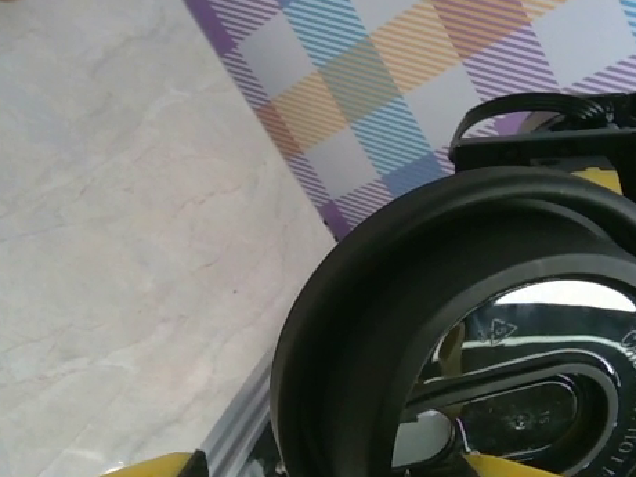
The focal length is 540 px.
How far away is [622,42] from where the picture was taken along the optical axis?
0.62m

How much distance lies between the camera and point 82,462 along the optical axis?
1.333ft

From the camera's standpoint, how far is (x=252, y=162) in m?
0.71

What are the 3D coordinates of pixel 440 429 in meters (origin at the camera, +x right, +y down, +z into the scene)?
(0.022, 0.035, 0.097)

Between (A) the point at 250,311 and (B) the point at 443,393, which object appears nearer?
(B) the point at 443,393

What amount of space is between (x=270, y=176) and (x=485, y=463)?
0.66 m

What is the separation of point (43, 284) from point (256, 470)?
10.68 inches

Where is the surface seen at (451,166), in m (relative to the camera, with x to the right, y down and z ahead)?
(0.185, -0.099, 0.759)

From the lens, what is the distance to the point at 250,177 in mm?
692

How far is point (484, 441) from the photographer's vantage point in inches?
3.88

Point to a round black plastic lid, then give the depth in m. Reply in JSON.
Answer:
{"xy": [485, 358], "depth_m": 0.092}

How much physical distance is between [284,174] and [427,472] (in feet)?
2.19

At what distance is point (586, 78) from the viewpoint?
648mm

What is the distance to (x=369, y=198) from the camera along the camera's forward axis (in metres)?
0.83

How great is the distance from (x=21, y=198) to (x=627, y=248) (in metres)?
0.46

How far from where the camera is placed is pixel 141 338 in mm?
487

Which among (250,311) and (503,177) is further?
(250,311)

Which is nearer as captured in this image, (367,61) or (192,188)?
(192,188)
